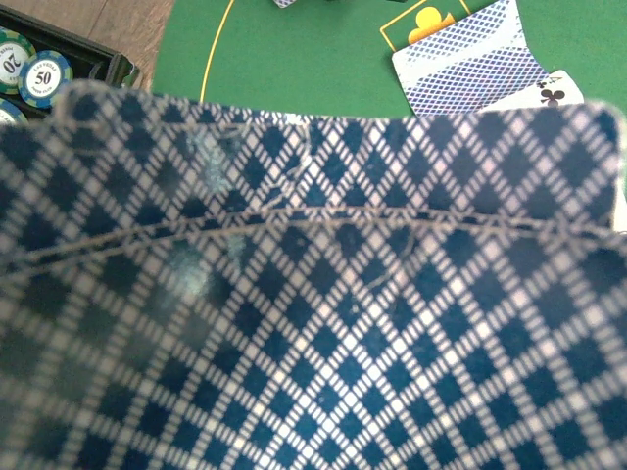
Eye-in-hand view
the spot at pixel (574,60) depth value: 9.9 inches.
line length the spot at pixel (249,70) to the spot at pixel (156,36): 2.9 inches.
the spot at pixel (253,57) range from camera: 10.4 inches.
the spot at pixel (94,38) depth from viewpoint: 10.7 inches.
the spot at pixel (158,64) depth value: 10.6 inches.
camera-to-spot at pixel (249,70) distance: 10.4 inches.
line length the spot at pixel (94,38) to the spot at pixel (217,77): 3.8 inches.
